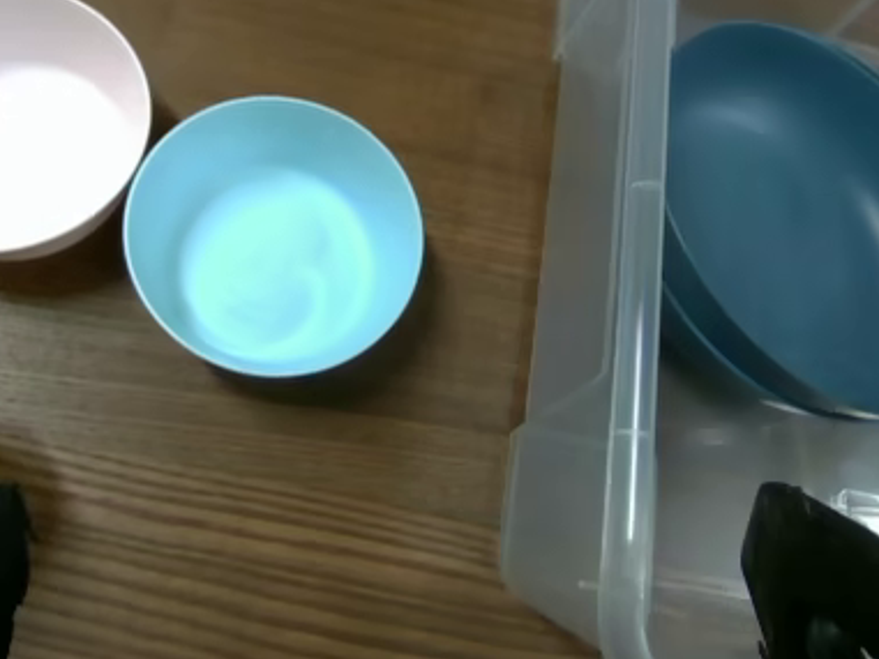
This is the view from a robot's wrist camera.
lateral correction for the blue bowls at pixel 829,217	23.4 centimeters to the right
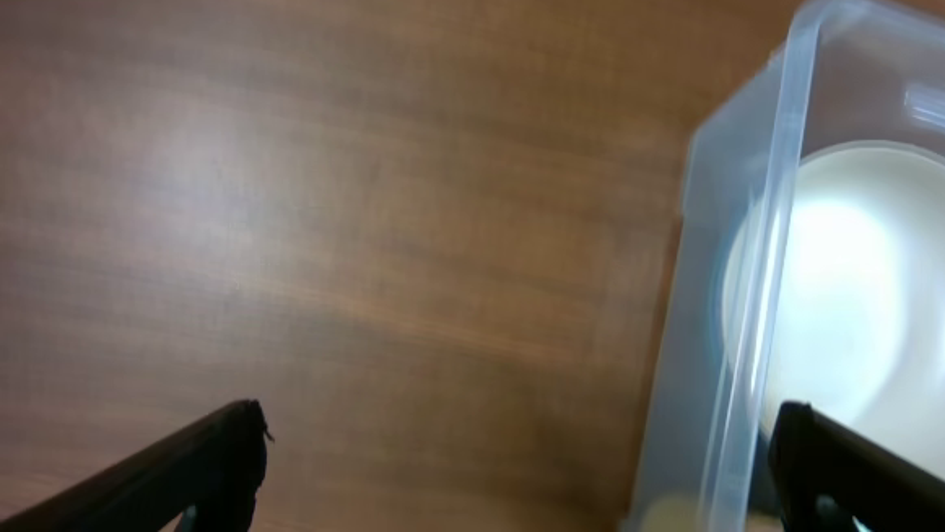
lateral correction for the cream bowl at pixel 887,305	24.4 centimeters to the right
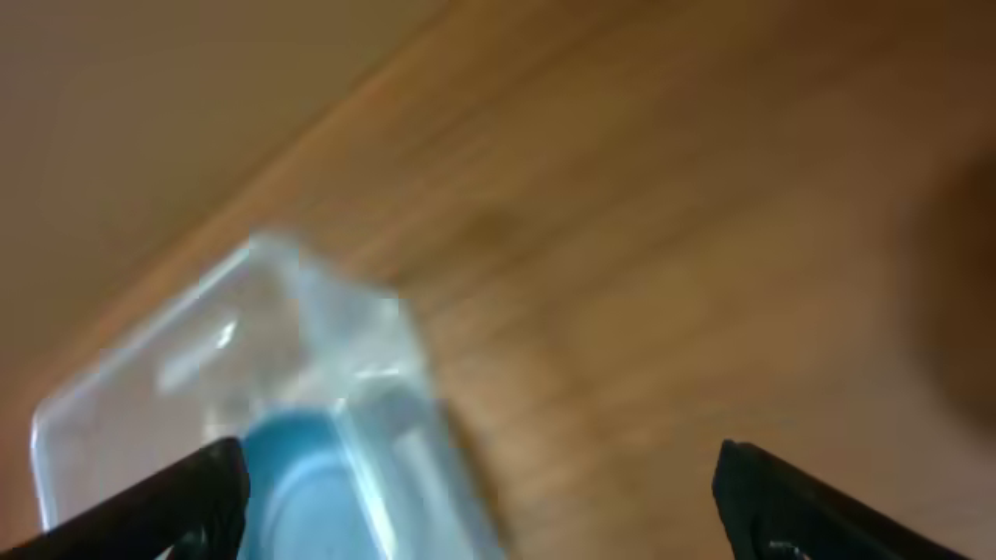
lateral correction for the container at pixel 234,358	20.2 centimeters to the left
